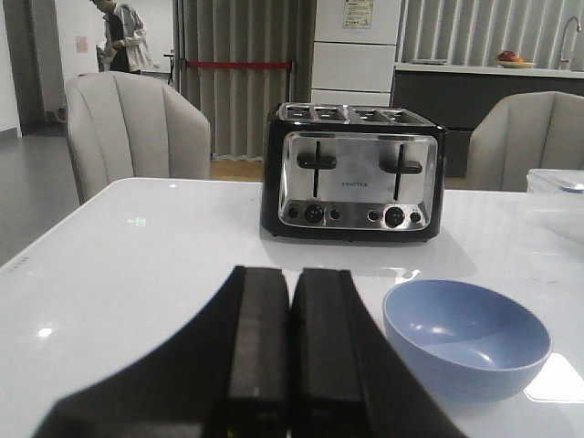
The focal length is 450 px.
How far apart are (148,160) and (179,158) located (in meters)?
0.11

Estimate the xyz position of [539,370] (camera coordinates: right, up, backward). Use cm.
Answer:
(18.3, -12.7, -33.4)

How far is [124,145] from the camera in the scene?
1513mm

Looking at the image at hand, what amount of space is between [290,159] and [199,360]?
0.55 m

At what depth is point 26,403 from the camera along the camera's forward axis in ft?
1.13

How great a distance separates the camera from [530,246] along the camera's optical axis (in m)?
0.68

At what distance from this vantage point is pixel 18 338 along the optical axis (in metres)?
0.42

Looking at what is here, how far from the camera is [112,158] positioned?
1.46m

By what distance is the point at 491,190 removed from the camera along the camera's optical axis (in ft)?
5.61

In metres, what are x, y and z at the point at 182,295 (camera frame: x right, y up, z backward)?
(-0.125, -0.109, -0.505)

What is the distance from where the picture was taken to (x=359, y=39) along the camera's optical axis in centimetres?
322.5

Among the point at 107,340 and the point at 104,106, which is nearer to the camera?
the point at 107,340

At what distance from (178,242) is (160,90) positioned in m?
1.10

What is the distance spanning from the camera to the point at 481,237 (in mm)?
705

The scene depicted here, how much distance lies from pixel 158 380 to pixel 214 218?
0.68 metres

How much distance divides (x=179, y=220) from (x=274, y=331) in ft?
2.17

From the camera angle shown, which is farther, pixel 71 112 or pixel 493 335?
pixel 71 112

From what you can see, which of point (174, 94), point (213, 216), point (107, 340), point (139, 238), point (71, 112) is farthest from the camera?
point (174, 94)

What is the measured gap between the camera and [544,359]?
0.33 m

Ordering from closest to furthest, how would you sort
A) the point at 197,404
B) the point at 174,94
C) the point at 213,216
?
the point at 197,404, the point at 213,216, the point at 174,94

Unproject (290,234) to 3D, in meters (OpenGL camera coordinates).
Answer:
(-0.003, -0.053, -0.655)

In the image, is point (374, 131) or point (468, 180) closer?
point (374, 131)

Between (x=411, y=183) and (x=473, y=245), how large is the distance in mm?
145
